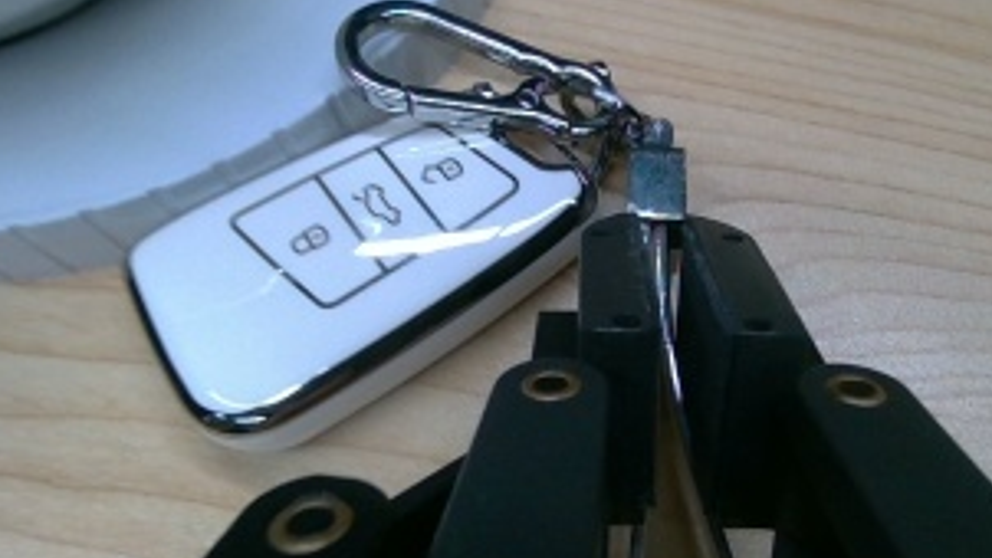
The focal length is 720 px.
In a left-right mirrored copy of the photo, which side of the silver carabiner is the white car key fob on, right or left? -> right
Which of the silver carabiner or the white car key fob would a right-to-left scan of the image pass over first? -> the silver carabiner
